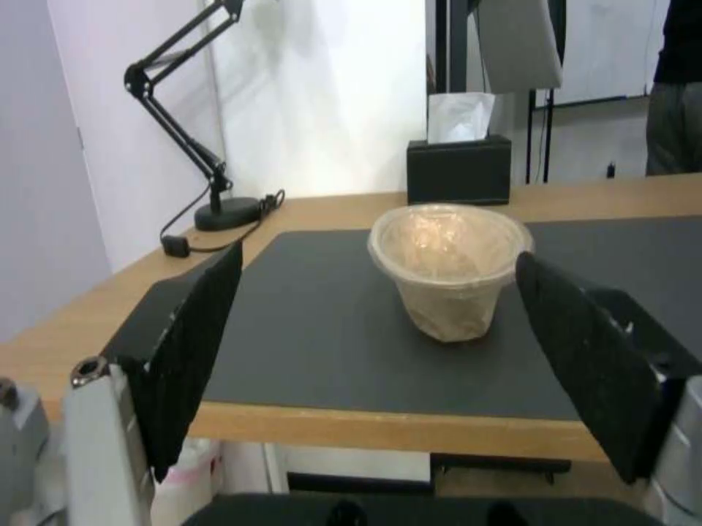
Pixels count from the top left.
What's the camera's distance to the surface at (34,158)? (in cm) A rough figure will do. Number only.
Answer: 82
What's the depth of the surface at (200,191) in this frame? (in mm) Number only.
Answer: 931
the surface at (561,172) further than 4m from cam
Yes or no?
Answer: No
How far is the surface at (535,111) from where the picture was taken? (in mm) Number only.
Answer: 2520
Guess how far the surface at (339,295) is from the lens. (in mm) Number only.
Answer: 434
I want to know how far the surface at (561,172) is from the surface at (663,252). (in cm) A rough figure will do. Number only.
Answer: 259
